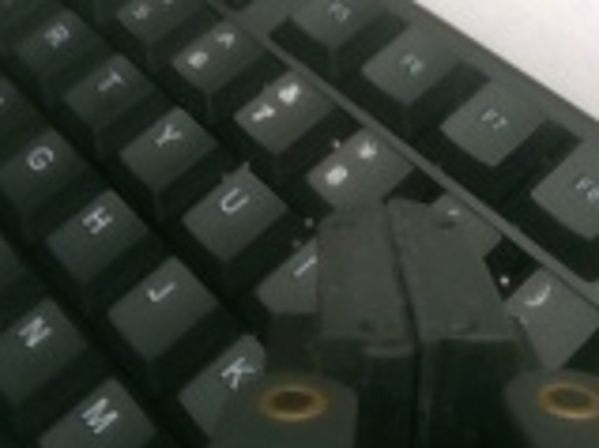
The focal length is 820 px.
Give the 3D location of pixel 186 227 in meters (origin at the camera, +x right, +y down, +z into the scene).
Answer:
(-0.018, 0.001, 0.134)

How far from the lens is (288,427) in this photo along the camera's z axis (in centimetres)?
6.6

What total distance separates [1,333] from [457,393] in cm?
8.4

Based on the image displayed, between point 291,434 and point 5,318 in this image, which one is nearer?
point 291,434

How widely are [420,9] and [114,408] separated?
0.089 metres

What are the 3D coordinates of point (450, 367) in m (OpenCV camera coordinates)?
(0.014, 0.013, 0.075)

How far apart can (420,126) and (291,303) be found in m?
0.041

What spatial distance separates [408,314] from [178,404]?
5.2 centimetres

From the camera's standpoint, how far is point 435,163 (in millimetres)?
137

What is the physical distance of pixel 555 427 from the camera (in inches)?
2.58

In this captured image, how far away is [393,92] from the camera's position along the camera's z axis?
0.460 ft

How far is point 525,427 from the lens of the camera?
66mm

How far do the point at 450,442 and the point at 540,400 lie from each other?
0.012 m

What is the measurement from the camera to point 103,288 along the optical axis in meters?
0.133

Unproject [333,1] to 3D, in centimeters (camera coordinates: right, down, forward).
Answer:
(0.6, -4.2, 15.3)

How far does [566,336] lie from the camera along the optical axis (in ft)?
0.375

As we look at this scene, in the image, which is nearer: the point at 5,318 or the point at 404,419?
the point at 404,419

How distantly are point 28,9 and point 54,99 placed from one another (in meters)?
0.025

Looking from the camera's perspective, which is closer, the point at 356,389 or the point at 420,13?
the point at 356,389

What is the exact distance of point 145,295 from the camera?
0.129m

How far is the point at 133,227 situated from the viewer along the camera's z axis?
0.446 feet
